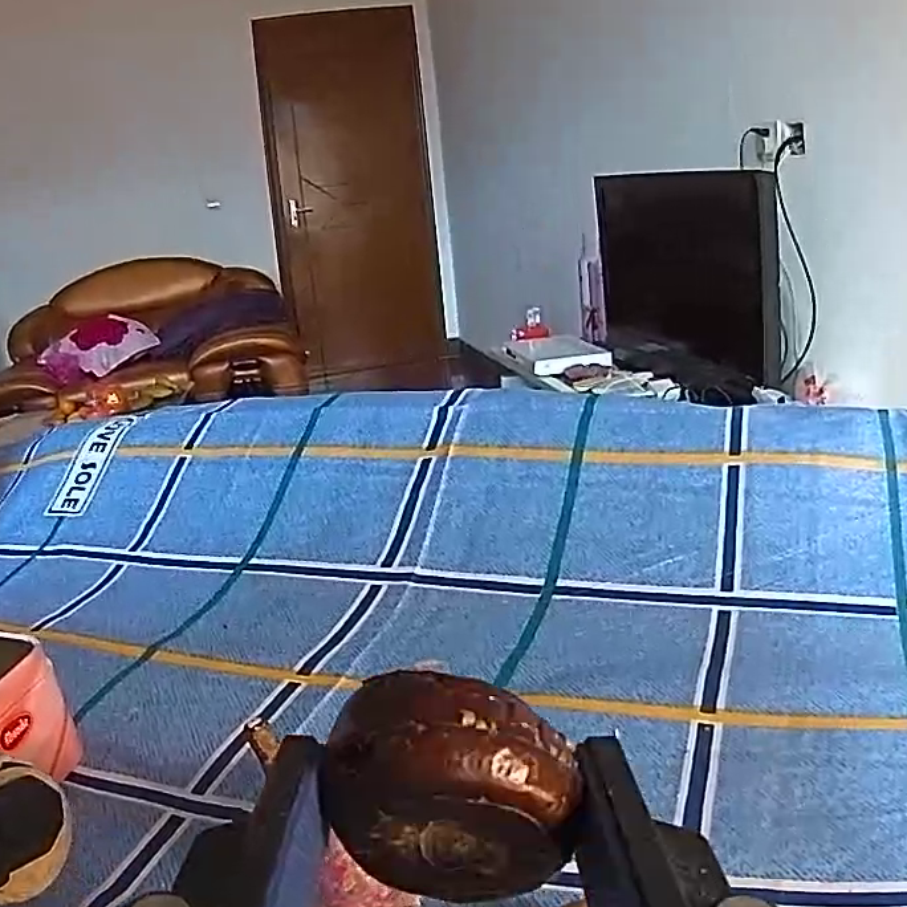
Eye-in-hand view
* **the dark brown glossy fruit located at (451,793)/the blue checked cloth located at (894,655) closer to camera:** The dark brown glossy fruit.
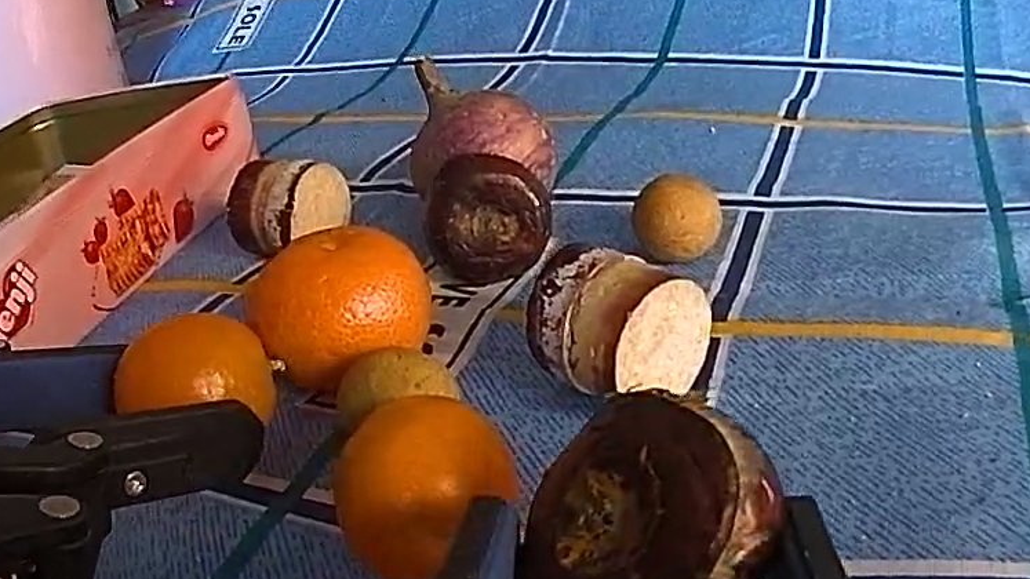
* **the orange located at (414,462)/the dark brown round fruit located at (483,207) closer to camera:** The orange.
